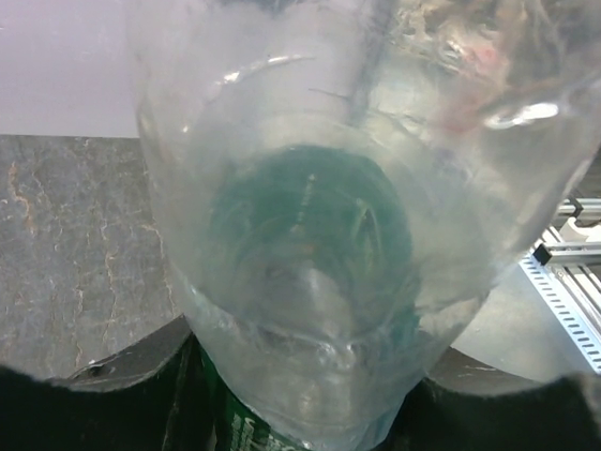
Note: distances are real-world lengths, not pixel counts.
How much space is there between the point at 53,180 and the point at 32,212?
0.254ft

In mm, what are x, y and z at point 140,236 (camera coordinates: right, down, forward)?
(-232, 16, 607)

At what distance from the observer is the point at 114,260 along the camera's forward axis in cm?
56.6

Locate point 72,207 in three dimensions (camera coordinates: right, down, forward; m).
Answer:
(-0.345, -0.027, 0.629)

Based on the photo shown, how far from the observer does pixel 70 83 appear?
0.735 meters

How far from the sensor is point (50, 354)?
457 mm

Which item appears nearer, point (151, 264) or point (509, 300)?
point (151, 264)

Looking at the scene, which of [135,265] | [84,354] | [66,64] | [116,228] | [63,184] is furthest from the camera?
[66,64]

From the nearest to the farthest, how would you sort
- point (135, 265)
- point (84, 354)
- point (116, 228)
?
point (84, 354), point (135, 265), point (116, 228)

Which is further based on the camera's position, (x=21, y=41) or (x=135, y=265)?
(x=21, y=41)

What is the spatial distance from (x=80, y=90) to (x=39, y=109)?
8.8 centimetres

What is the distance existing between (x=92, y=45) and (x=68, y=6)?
6.3 cm

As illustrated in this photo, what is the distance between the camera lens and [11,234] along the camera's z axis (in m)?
0.573

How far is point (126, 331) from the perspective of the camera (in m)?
0.493

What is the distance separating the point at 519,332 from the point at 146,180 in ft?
2.035

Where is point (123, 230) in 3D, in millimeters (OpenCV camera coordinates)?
(-258, 8, 609)

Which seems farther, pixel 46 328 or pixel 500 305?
pixel 500 305

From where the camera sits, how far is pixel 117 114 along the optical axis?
78.7 cm

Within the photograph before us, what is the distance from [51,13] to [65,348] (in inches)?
20.90

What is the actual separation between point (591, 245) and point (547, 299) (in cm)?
16.3

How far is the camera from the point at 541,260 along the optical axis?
685mm

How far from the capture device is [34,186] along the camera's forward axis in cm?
64.9

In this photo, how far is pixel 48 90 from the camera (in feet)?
2.418
